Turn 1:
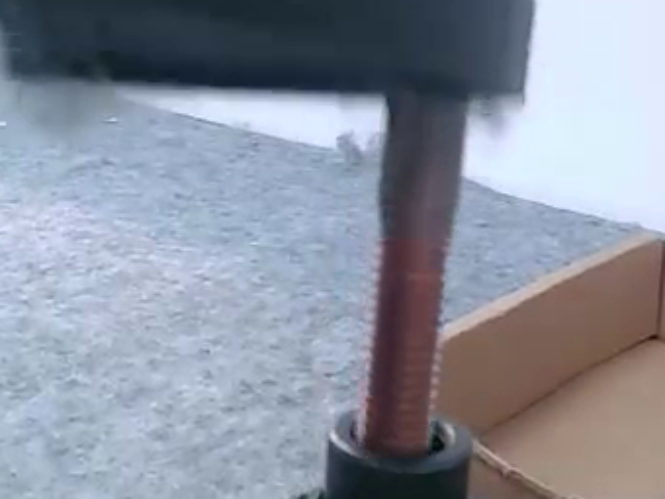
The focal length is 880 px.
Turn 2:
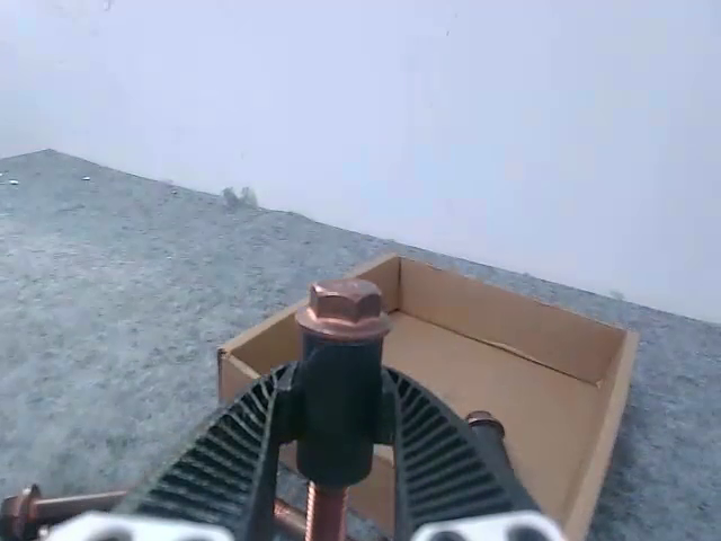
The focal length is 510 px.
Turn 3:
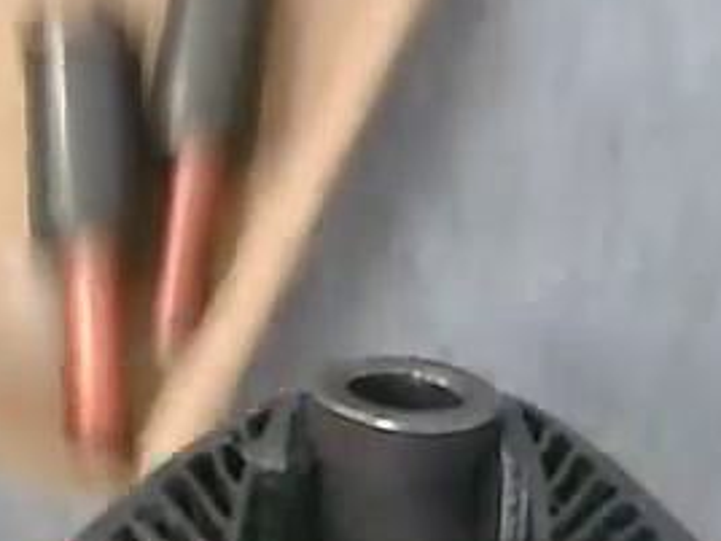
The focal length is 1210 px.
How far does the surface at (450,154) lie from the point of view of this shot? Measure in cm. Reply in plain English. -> Measured from the camera, the surface at (450,154) is 22.7 cm away.
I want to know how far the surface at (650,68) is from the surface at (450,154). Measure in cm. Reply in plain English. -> The real-world distance between the surface at (650,68) and the surface at (450,154) is approximately 4.8 cm.
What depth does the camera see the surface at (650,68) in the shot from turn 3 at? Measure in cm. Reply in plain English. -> The surface at (650,68) in the shot from turn 3 has a depth from the camera of 24.1 cm.
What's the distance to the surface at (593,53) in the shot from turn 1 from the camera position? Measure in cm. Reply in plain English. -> The surface at (593,53) in the shot from turn 1 has a depth from the camera of 47.4 cm.
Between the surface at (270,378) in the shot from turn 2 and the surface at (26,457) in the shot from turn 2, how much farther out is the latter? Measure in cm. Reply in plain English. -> Subtracting the depth of the surface at (270,378) in the shot from turn 2 from that of the surface at (26,457) in the shot from turn 2 gives 9.8 cm.
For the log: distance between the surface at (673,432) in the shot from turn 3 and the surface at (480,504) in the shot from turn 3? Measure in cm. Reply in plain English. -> distance from the surface at (673,432) in the shot from turn 3 to the surface at (480,504) in the shot from turn 3 is roughly 10.2 cm
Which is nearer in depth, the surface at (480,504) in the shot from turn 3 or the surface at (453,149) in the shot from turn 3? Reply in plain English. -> Between the surface at (480,504) in the shot from turn 3 and the surface at (453,149) in the shot from turn 3, the one more in the foreground is the surface at (480,504) in the shot from turn 3.
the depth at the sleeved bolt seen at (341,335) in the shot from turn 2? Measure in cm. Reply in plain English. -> Along the camera's viewing axis, the sleeved bolt seen at (341,335) in the shot from turn 2 is 10.3 cm out.
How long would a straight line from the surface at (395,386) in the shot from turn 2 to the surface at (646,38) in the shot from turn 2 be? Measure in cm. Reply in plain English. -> From the surface at (395,386) in the shot from turn 2 to the surface at (646,38) in the shot from turn 2 it is 37.4 cm.
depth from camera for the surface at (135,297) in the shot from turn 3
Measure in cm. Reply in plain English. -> The camera sees the surface at (135,297) in the shot from turn 3 at a depth of 20.8 cm.
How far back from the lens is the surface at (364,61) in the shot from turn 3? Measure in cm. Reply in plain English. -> Along the camera's viewing axis, the surface at (364,61) in the shot from turn 3 is 20.0 cm out.
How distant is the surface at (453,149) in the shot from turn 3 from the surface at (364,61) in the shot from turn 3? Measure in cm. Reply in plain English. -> The distance of the surface at (364,61) in the shot from turn 3 from the surface at (453,149) in the shot from turn 3 is about 3.4 cm.
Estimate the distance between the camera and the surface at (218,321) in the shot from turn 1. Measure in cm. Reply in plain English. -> The surface at (218,321) in the shot from turn 1 is at a depth of 34.6 cm.
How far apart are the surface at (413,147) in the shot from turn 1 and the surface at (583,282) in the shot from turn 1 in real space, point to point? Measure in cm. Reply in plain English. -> The Euclidean distance from the surface at (413,147) in the shot from turn 1 to the surface at (583,282) in the shot from turn 1 measures 20.8 cm.
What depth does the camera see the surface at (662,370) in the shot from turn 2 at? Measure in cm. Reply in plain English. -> The surface at (662,370) in the shot from turn 2 sits 33.4 cm from the camera.
